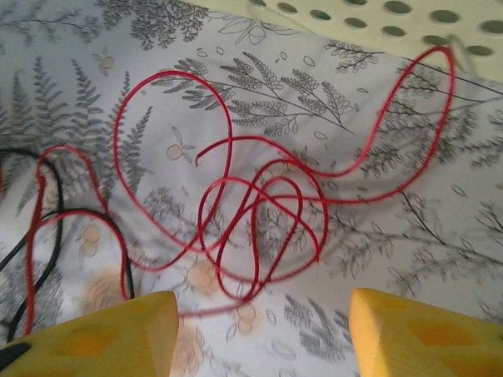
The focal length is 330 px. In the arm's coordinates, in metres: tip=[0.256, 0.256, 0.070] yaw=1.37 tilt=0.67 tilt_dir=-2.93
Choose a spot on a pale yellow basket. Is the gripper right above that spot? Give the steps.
Pale yellow basket: pixel (395, 18)
Spot straight below the gripper: (300, 281)
Offset right in the image: about 0.044 m
Offset up in the image: about 0.095 m
Image right, in the arm's axes = (cos(yaw), sin(yaw)) = (cos(1.37), sin(1.37)) = (0.199, 0.980)
Image up, in the arm's axes = (-sin(yaw), cos(yaw)) = (-0.980, 0.199)
Move = offset right * image right + offset up * image up = 0.044 * (0.199, 0.980) + 0.095 * (-0.980, 0.199) = (-0.084, 0.062) m
New position = tip + move = (0.256, 0.256) + (-0.084, 0.062) = (0.172, 0.318) m
Length of the move = sqrt((-0.084)^2 + 0.062^2) = 0.104 m
Lined up (within 0.02 m)? 0.104 >= 0.02, so no
